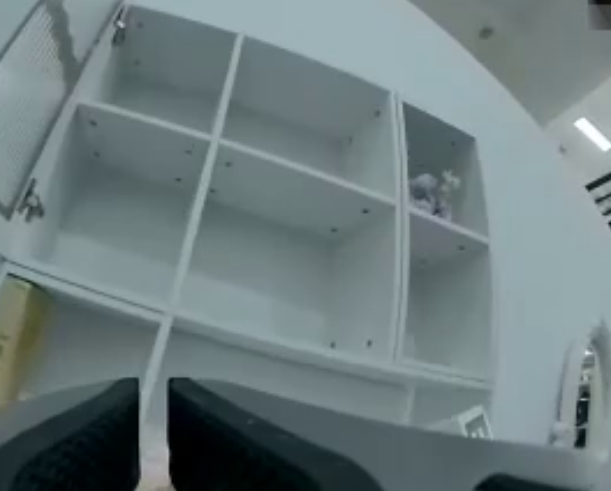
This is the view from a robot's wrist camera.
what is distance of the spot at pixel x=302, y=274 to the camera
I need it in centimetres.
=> Roughly 89.9 centimetres.
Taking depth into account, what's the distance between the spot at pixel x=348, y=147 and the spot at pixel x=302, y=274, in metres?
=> Roughly 0.406 metres.
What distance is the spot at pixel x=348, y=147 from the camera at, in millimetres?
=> Roughly 1044 millimetres.
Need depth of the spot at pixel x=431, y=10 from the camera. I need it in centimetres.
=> Roughly 425.7 centimetres.
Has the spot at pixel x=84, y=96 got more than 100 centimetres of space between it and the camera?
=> No.
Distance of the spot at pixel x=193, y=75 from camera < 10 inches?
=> No.
